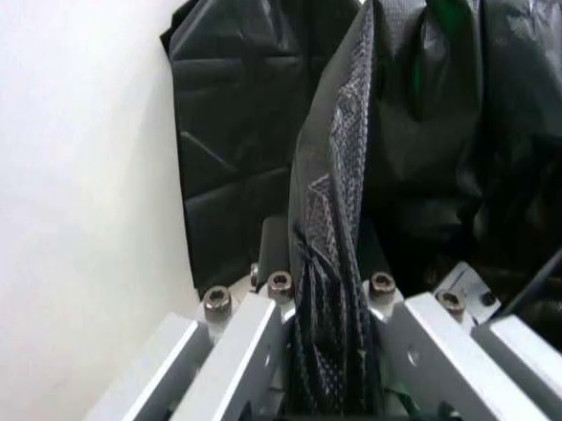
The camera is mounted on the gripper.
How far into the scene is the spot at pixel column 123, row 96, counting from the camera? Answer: 0.367 metres.
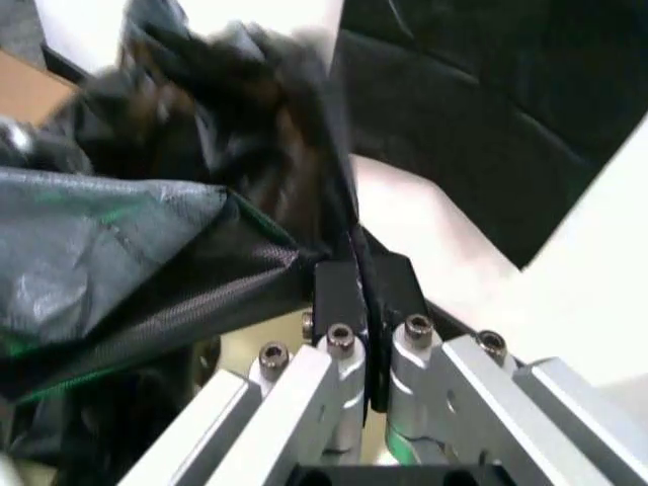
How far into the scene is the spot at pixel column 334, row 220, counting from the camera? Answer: 0.140 metres.
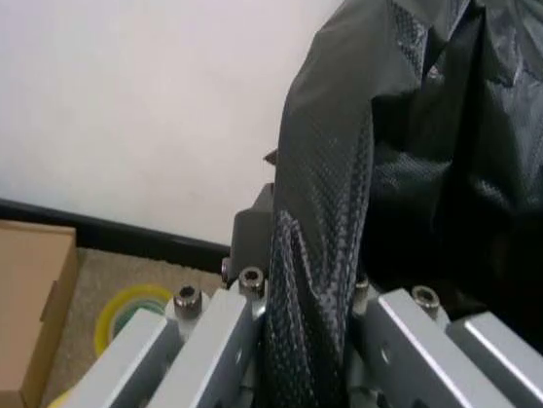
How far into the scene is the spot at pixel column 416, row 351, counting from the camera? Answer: 0.070 metres.
